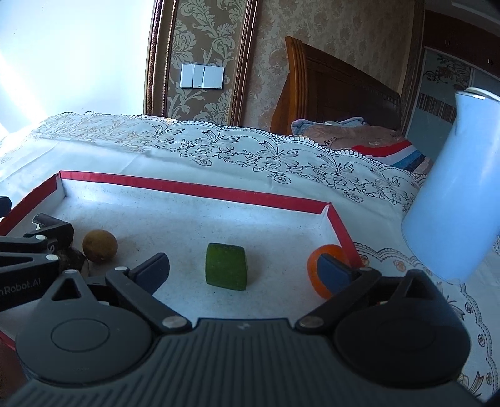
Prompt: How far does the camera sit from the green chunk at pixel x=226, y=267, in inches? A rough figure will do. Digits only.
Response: 6

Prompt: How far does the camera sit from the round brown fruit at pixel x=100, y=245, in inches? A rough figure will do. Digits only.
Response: 6

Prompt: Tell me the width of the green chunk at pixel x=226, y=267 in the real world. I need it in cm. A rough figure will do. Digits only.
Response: 3

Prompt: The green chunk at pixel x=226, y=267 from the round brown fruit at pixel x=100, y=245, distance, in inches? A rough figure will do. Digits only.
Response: 4

